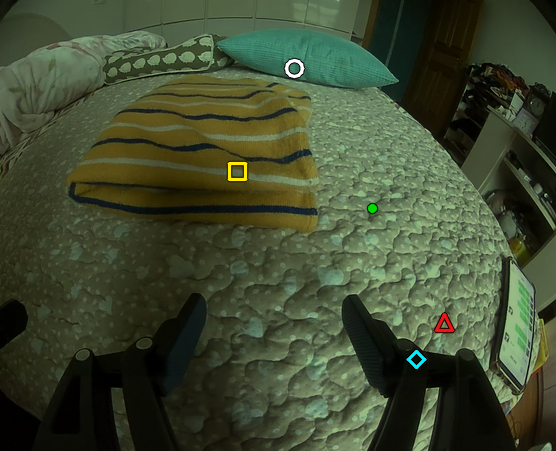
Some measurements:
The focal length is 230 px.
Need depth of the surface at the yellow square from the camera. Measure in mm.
Approximately 155mm
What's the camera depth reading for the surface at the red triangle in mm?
Approximately 131mm
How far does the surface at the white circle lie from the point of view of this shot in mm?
Approximately 452mm
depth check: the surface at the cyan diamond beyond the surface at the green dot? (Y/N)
N
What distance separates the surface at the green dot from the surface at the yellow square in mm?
Approximately 125mm
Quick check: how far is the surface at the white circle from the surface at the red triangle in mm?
Approximately 551mm
